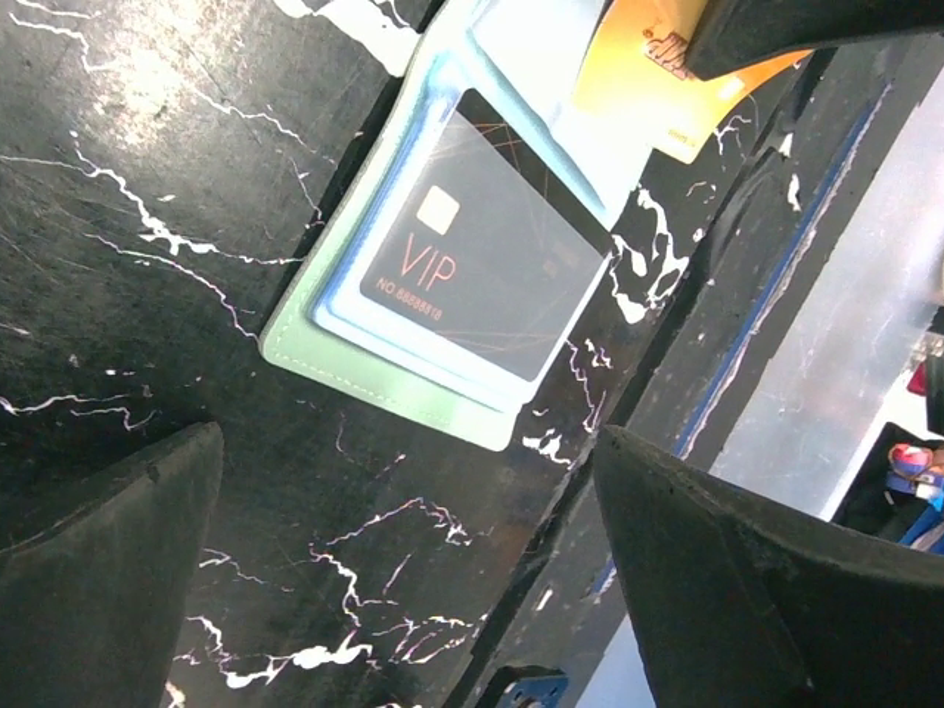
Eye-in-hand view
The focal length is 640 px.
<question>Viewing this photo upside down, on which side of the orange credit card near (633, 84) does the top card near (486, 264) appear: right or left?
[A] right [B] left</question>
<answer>A</answer>
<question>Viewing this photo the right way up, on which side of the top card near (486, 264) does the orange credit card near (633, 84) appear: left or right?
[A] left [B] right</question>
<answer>B</answer>
